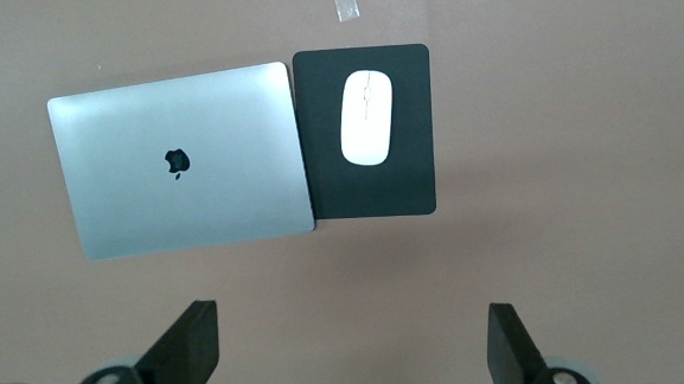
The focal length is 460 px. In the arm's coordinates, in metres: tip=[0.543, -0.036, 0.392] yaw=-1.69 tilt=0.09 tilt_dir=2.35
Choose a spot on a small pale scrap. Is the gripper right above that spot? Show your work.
Small pale scrap: pixel (346, 4)
Spot straight below the gripper: (393, 139)
Offset right in the picture ~ -0.053 m
Offset up in the picture ~ 0.160 m
Picture right, in the arm's axes = (cos(yaw), sin(yaw)) = (cos(-1.69), sin(-1.69)) = (-0.119, -0.993)
Picture up, in the arm's axes = (-sin(yaw), cos(yaw)) = (0.993, -0.119)
Move = offset right * picture right + offset up * picture up = -0.053 * (-0.119, -0.993) + 0.160 * (0.993, -0.119) = (0.165, 0.034) m
Goal = tip + move = (0.543, -0.036) + (0.165, 0.034) = (0.708, -0.002) m
Distance to move = sqrt(0.165**2 + 0.034**2) = 0.168 m
Lined up (within 0.02 m)? 0.168 >= 0.02, so no
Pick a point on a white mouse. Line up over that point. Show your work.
White mouse: pixel (368, 94)
Spot straight below the gripper: (393, 139)
Offset right in the picture ~ -0.030 m
Offset up in the picture ~ 0.055 m
Picture right, in the arm's axes = (cos(yaw), sin(yaw)) = (cos(-1.69), sin(-1.69)) = (-0.119, -0.993)
Picture up, in the arm's axes = (-sin(yaw), cos(yaw)) = (0.993, -0.119)
Move = offset right * picture right + offset up * picture up = -0.030 * (-0.119, -0.993) + 0.055 * (0.993, -0.119) = (0.058, 0.023) m
Goal = tip + move = (0.543, -0.036) + (0.058, 0.023) = (0.601, -0.013) m
Distance to move = sqrt(0.058**2 + 0.023**2) = 0.062 m
Lined up to begin with (within 0.02 m)? 0.062 >= 0.02, so no
